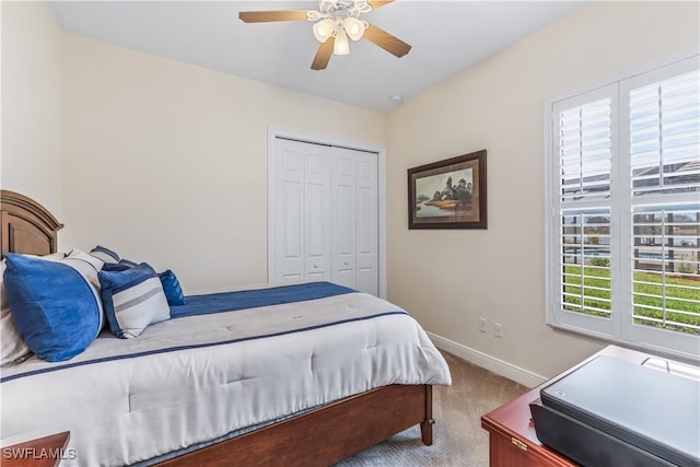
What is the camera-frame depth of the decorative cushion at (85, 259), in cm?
169.2
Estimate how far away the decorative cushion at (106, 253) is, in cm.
208.6
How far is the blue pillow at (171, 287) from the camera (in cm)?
185.6
